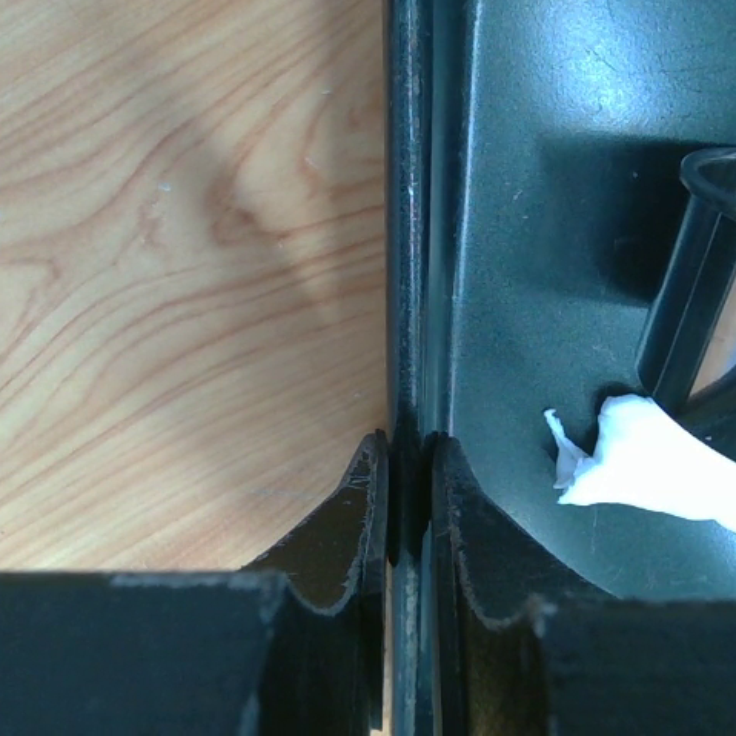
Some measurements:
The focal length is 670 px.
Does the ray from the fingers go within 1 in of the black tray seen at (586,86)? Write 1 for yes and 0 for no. 0
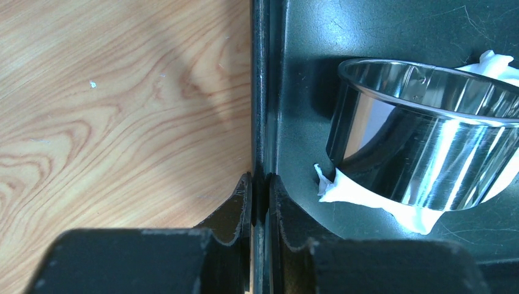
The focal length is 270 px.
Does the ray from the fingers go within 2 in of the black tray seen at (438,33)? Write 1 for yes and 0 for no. 0
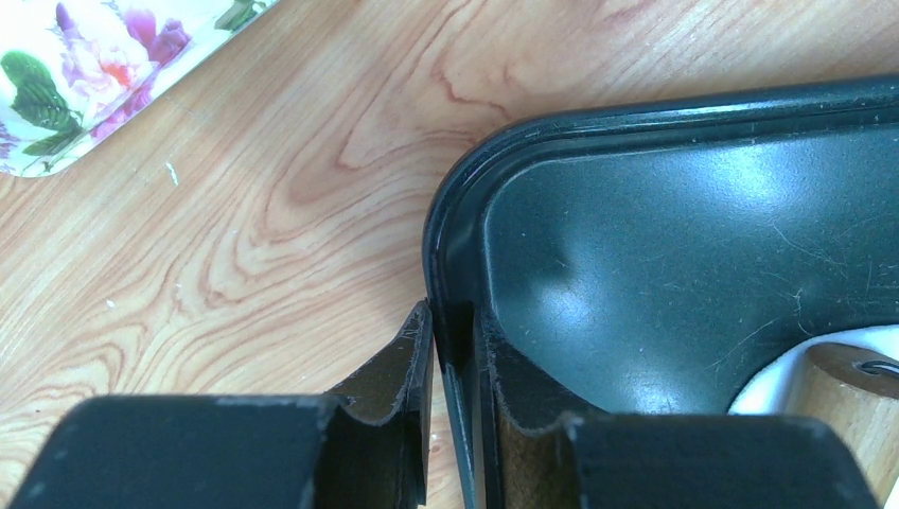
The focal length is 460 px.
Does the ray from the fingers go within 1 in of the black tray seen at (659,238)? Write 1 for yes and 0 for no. 0
